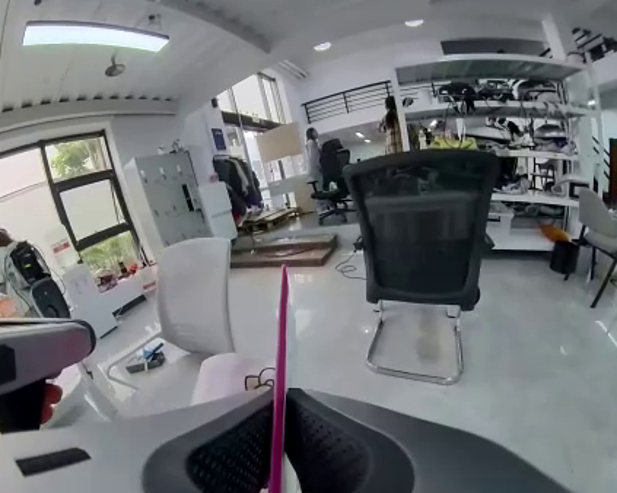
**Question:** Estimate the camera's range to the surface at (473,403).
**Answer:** 69 centimetres

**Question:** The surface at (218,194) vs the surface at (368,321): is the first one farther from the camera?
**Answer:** yes

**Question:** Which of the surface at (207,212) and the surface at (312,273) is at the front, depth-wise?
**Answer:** the surface at (312,273)

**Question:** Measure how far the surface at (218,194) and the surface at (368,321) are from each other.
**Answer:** 308 centimetres

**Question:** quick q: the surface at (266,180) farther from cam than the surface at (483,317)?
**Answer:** yes

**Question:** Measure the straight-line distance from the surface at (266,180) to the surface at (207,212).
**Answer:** 237 centimetres

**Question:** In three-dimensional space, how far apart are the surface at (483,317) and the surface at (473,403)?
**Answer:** 69 centimetres

